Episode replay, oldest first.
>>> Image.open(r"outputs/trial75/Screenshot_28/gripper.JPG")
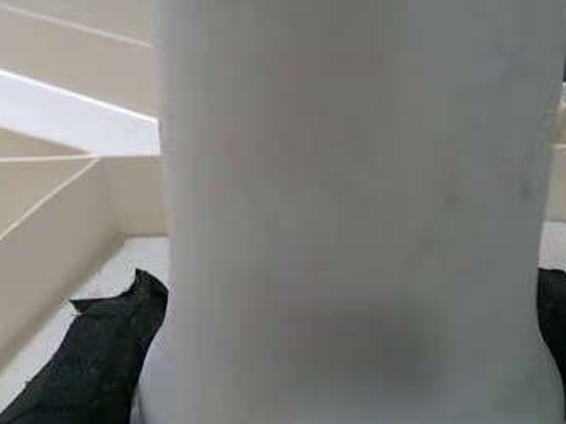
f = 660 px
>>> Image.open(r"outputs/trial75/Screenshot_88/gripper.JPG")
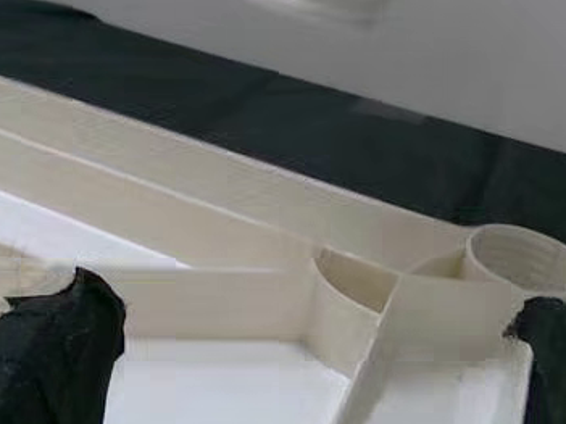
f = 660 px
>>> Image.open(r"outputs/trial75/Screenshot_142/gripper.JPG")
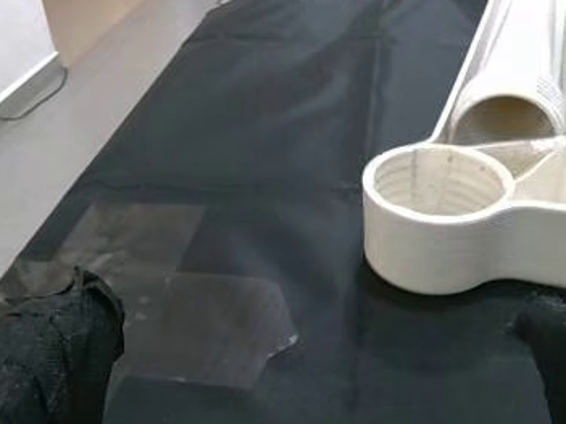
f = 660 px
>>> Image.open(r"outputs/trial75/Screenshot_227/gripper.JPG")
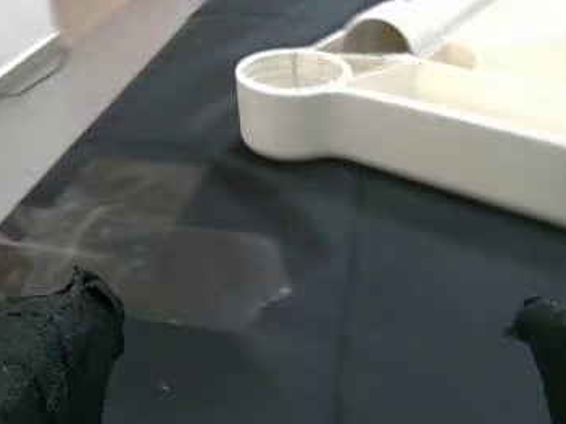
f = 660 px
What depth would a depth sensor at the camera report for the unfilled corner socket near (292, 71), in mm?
325 millimetres
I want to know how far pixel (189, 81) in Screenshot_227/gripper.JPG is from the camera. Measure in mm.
383 millimetres
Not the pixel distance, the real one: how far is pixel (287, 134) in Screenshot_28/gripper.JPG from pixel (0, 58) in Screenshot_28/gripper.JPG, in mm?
289 millimetres
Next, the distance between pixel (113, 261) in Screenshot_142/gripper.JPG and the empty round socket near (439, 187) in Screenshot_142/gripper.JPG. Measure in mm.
142 millimetres
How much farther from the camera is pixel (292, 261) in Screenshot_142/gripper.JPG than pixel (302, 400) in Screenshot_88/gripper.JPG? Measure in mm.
63 millimetres
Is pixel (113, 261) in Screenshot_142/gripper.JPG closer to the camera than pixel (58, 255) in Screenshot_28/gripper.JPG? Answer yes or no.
no
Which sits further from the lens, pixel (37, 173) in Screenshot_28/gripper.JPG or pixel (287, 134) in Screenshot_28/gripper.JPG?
pixel (37, 173) in Screenshot_28/gripper.JPG
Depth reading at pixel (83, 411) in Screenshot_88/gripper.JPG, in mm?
83 millimetres
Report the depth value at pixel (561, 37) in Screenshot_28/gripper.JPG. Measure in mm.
57 millimetres
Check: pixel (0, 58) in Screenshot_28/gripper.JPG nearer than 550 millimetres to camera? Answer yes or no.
yes
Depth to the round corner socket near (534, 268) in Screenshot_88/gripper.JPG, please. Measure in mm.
266 millimetres
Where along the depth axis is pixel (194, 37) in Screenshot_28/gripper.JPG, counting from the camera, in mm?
55 millimetres
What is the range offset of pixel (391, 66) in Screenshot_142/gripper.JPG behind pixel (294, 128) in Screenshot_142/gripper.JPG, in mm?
64 millimetres
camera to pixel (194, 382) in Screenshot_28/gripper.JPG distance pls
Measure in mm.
60 millimetres
